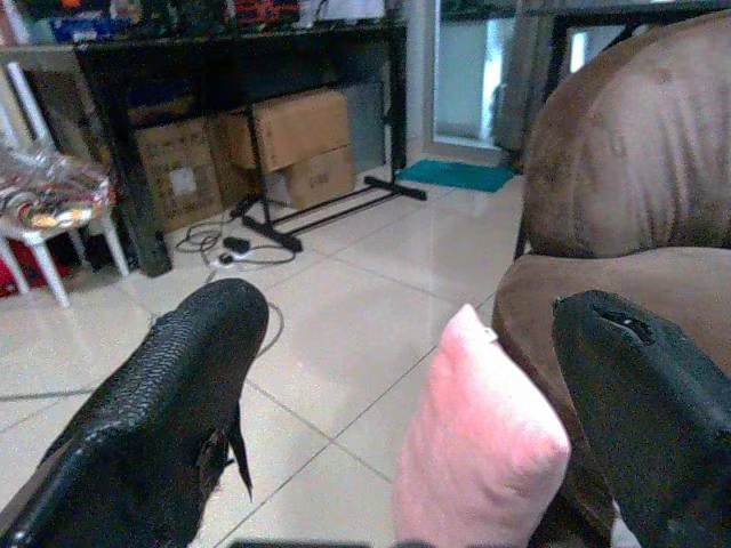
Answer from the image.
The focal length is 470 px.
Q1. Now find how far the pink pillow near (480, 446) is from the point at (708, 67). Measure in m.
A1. 0.648 m.

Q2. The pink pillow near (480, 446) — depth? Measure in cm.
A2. 51.4 cm.

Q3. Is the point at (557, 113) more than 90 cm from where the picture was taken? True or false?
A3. False.

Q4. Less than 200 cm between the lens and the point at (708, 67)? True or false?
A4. True.

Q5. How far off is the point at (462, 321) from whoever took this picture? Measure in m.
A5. 0.662 m.

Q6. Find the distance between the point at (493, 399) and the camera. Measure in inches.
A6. 20.9 in.

